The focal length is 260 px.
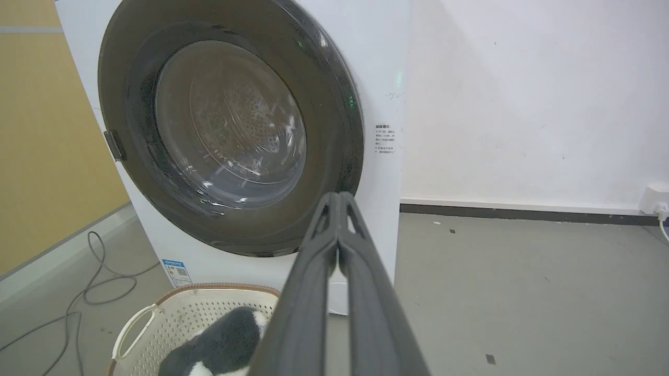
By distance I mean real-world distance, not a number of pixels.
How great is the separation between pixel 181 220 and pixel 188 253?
15.5cm

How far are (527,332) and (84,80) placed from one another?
1.118m

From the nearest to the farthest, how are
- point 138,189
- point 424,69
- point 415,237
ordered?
point 138,189
point 424,69
point 415,237

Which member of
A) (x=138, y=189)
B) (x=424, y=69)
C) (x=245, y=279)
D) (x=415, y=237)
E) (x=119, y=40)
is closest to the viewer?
(x=119, y=40)

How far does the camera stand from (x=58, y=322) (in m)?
0.698

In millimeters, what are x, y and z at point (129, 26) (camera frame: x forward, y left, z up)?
(377, 314, 247)

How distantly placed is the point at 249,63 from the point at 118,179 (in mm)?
1102

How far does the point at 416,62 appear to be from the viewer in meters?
0.796

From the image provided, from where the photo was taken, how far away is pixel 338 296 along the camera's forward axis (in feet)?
2.022

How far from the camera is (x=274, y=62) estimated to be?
37.6 centimetres

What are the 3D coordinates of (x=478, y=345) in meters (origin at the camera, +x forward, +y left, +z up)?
(0.586, -0.339, -0.372)

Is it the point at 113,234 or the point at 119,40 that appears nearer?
the point at 119,40

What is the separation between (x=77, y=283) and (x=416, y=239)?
3.923 ft

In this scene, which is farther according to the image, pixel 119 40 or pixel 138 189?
pixel 138 189

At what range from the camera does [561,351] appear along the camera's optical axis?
0.554 m

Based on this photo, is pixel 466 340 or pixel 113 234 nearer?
pixel 466 340

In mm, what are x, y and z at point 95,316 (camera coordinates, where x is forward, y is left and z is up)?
(716, 698, -380)

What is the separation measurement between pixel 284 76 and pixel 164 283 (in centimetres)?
80.6

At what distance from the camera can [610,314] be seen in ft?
2.024

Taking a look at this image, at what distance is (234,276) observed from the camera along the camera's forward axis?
0.657 metres

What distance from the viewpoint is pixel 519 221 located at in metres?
0.990

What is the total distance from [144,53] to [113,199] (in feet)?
3.328

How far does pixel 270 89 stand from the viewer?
1.455 ft
